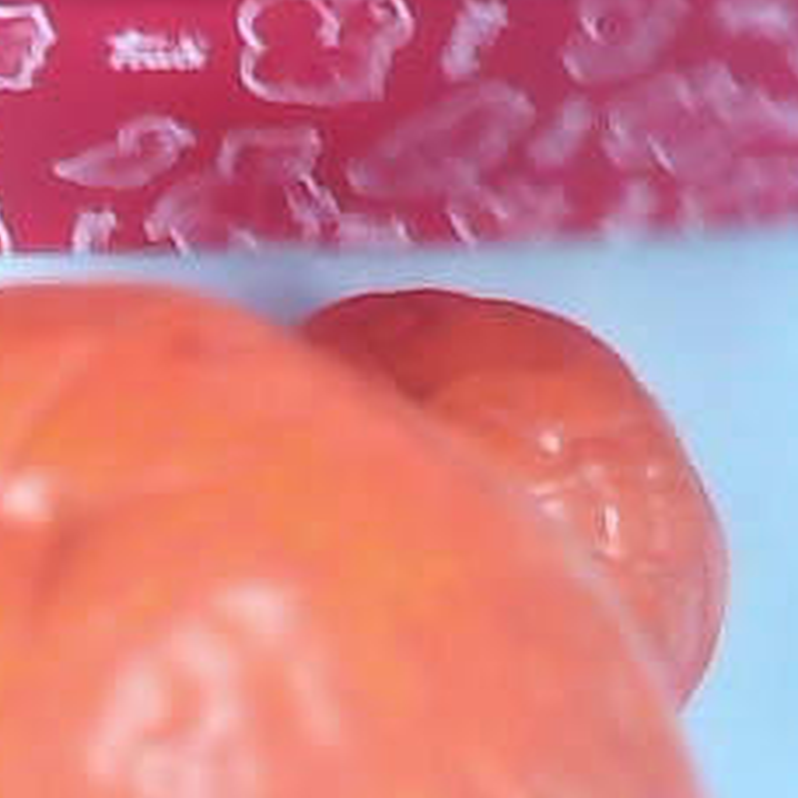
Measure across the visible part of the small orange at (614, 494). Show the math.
Actual size ≈ 6.3 cm
Endpoints: (407, 291), (727, 605)
Size in the image = √((727 - 407)² + (605 - 291)²) = 448 px
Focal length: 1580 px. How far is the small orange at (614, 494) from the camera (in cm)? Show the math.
Distance = focal length × actual size / size in the image = 1580 × 6.3 / 448 = 22.2 cm
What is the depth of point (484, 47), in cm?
21.9
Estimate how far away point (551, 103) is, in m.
0.235
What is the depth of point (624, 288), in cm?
29.0
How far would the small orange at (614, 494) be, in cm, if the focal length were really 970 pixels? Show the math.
Distance = focal length × actual size / size in the image = 970 × 6.3 / 448 = 13.6 cm
